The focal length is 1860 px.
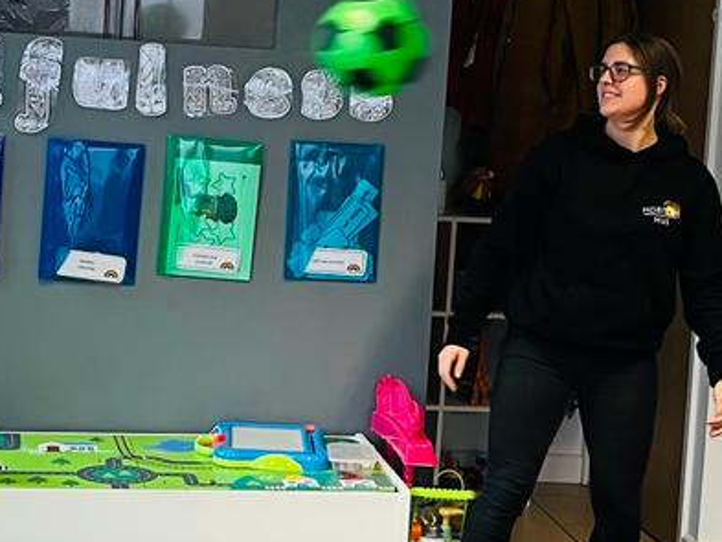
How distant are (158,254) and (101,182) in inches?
8.7

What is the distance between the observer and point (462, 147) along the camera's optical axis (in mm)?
5769

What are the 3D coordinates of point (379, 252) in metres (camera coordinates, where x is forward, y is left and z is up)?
(4.55, -0.04, 0.04)

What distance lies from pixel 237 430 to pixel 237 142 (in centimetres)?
69

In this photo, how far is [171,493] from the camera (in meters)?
3.97

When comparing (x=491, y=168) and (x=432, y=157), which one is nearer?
(x=432, y=157)

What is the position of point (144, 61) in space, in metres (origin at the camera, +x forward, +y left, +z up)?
(4.38, 0.51, 0.49)

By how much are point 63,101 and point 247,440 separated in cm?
91

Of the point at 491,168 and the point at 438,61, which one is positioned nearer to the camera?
the point at 438,61

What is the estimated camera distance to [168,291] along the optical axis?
4.48 m

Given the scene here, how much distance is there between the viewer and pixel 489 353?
5.94 metres

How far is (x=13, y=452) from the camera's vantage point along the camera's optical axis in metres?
4.21

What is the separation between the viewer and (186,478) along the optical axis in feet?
13.4

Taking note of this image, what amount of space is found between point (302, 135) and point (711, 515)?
5.22 feet

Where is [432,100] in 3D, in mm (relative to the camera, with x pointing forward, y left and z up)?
(4532, -173, 414)

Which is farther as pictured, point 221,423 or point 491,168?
point 491,168

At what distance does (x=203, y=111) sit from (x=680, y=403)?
1719 mm

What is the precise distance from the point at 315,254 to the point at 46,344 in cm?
68

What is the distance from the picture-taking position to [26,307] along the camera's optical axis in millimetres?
4415

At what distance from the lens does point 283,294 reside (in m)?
4.53

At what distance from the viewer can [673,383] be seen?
5394mm
